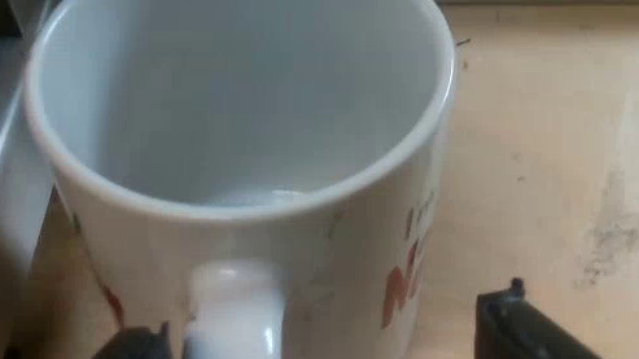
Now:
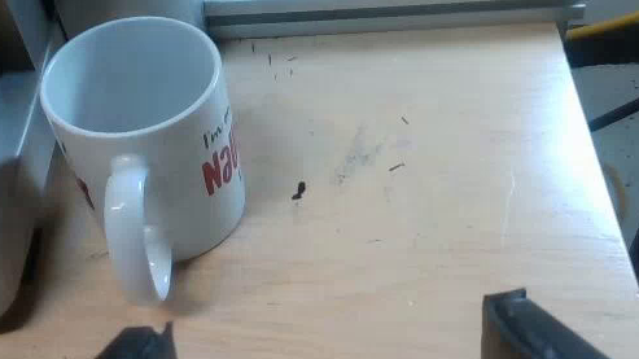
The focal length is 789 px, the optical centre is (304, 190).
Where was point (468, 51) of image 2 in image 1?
out of view
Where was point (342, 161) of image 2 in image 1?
[588, 238]
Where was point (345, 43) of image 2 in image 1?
[550, 21]
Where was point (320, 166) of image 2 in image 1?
[548, 248]
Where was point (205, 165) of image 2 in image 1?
[392, 272]
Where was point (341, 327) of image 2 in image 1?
out of view
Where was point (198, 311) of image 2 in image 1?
out of view
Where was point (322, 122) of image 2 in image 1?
[534, 159]
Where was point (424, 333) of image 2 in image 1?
out of view
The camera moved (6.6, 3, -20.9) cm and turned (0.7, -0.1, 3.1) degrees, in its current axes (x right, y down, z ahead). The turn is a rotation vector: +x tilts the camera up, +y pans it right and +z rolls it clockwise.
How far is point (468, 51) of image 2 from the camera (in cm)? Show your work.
Same point in image 1: out of view, so can't triangulate
Estimated depth ≈ 50.8 cm
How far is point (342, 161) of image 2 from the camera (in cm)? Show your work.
Same point in image 1: (588, 238)
Lens distortion: small
Corrected for the turn = (588, 238) rotated by (-0.7, 0.1, -3.1) degrees = (592, 232)
Shift in x = 592 - 342 = 250 px
Pixels from centre = 592 - 304 = 288 px
Depth = (focal length · move right - pixels from centre · move ahead) / shift = (789 · 6.6 - 288 · (-20.9)) / 250 = (5207.4 - (-6019.2)) / 250 = 11226.6 / 250 = 44.9 cm
